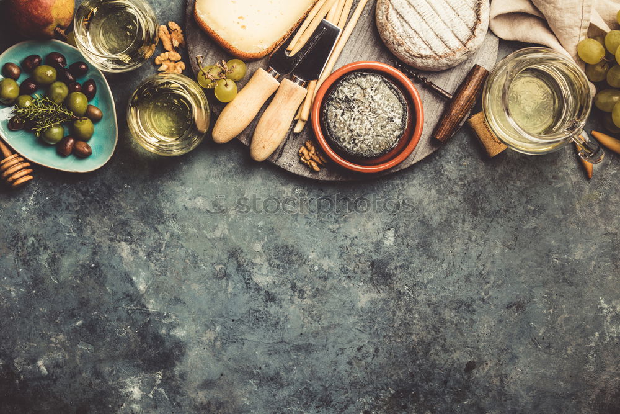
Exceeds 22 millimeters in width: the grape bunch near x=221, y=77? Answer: yes
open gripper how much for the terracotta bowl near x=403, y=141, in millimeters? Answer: 115
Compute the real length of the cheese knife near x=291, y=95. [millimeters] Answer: 161
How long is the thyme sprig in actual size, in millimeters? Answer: 68
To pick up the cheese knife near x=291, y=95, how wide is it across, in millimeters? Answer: 28
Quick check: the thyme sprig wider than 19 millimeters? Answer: yes
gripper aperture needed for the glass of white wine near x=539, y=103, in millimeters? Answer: 109
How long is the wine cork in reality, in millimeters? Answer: 50
